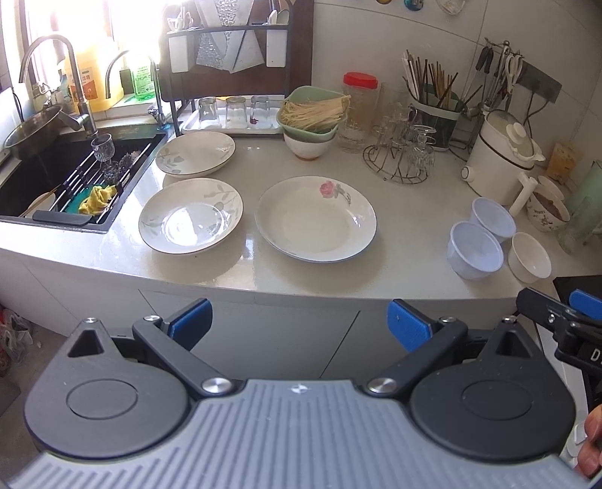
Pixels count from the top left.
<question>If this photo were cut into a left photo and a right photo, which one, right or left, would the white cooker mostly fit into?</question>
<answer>Right.</answer>
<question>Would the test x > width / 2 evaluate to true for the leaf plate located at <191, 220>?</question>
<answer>No.</answer>
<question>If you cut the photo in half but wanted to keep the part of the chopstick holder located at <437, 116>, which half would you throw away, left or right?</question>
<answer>Left.</answer>
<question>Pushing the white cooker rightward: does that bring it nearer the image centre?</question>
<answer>No.</answer>
